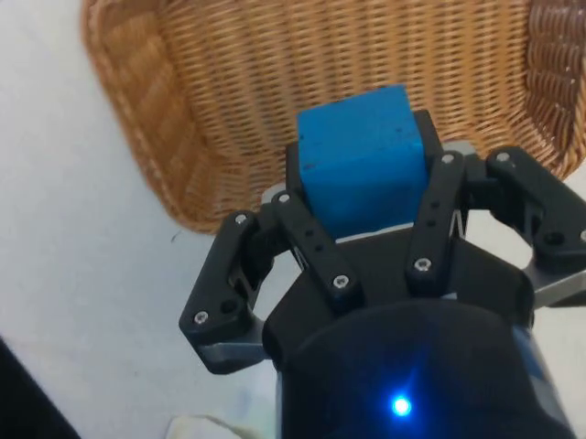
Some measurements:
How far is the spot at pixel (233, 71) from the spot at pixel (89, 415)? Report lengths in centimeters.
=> about 49.8 cm
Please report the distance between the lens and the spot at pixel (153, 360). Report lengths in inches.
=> about 24.2 in
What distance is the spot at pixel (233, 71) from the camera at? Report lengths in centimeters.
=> about 38.4 cm
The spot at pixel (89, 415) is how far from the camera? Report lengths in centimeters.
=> about 68.6 cm
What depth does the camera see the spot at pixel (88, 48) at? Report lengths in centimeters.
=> about 32.1 cm
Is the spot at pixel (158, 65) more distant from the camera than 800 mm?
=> no
